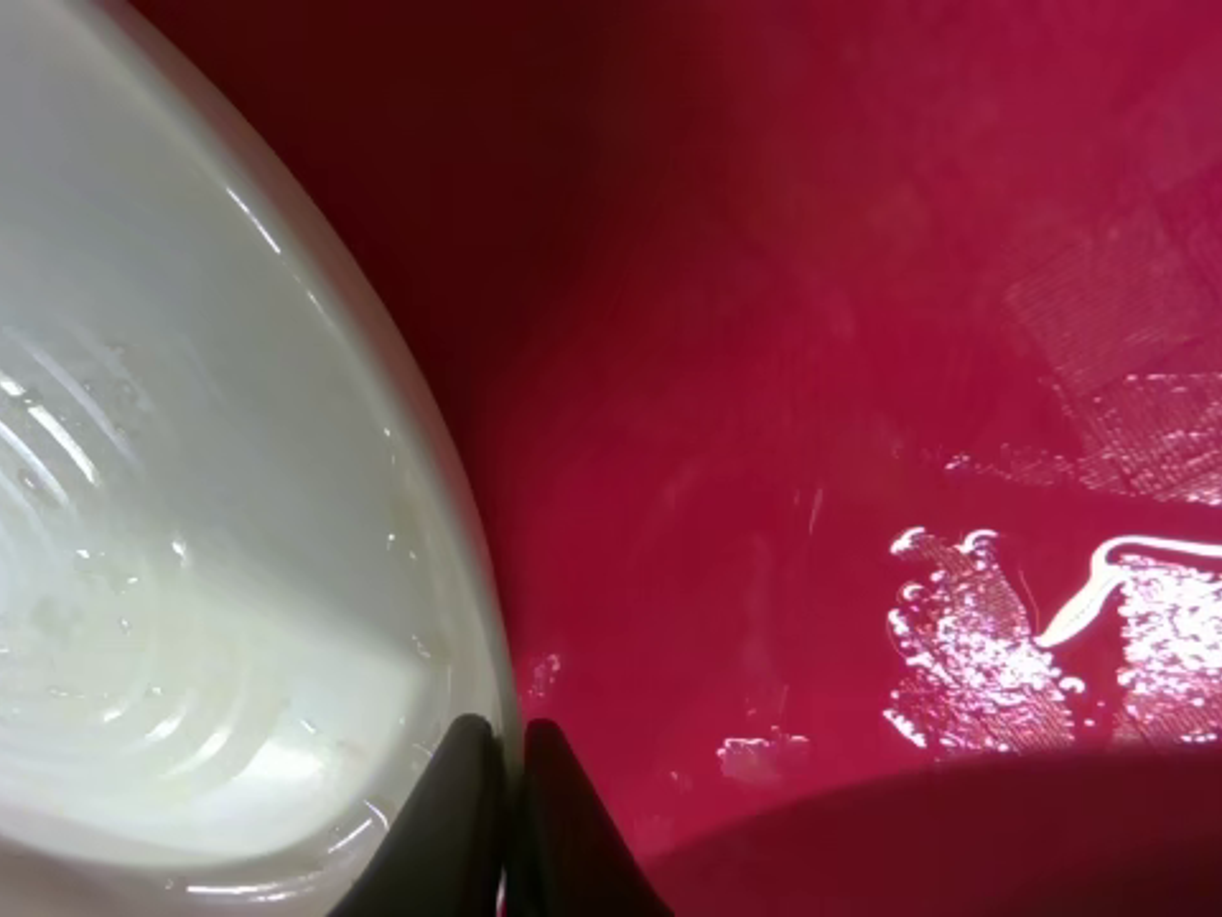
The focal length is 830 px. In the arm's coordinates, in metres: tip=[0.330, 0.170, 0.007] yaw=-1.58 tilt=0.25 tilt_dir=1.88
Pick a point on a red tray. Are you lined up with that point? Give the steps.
Red tray: pixel (1123, 587)
Where the gripper would land: (527, 677)
Error right in the picture ≈ 0.061 m
Error up in the picture ≈ 0.027 m
Picture right, in the arm's axes = (cos(yaw), sin(yaw)) = (cos(-1.58), sin(-1.58)) = (-0.009, -1.000)
Picture up, in the arm's axes = (-sin(yaw), cos(yaw)) = (1.000, -0.009)
Move = error right * picture right + error up * picture up = 0.061 * (-0.009, -1.000) + 0.027 * (1.000, -0.009) = (0.026, -0.061) m
New position = tip + move = (0.330, 0.170) + (0.026, -0.061) = (0.356, 0.109) m
Distance to move = sqrt(0.026^2 + (-0.061)^2) = 0.066 m
Lined up (within 0.02 m)? 0.066 >= 0.02, so no
